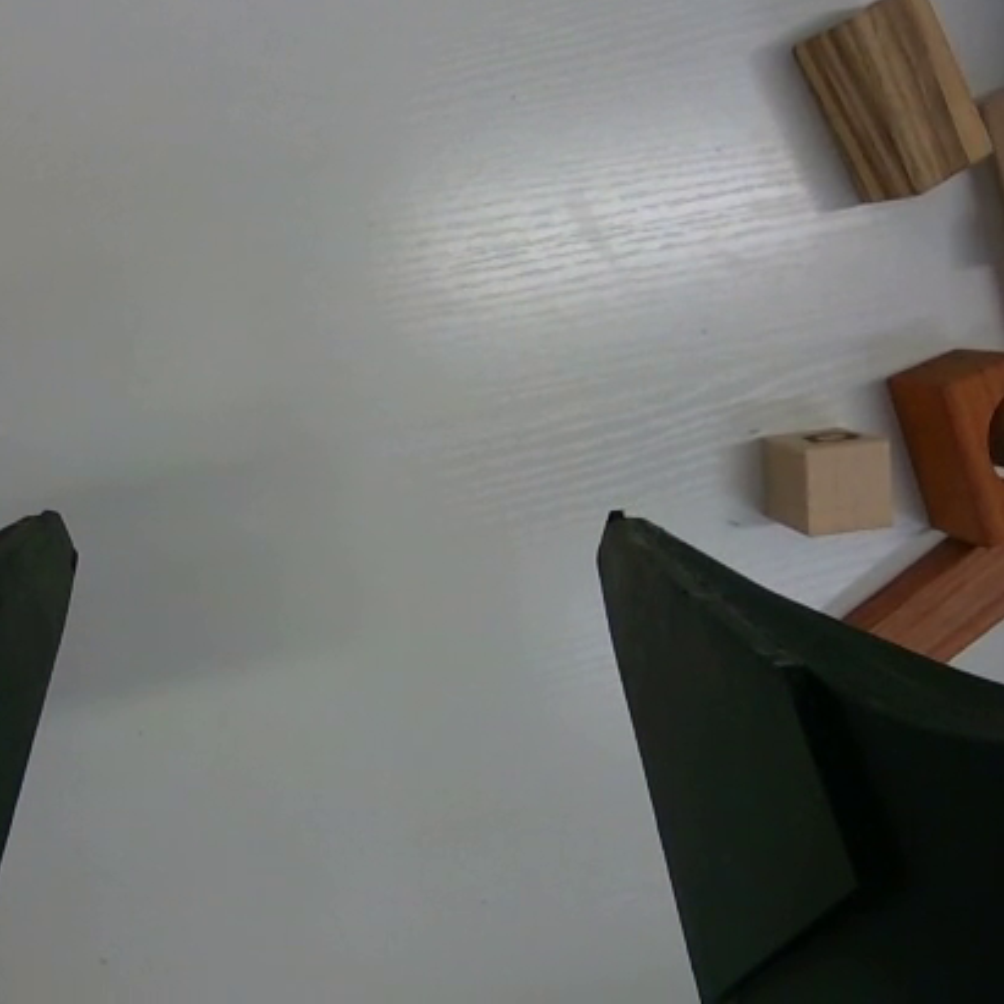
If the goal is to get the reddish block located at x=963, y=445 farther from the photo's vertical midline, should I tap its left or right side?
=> Left.
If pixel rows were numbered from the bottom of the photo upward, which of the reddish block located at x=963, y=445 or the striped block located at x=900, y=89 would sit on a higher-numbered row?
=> The striped block.
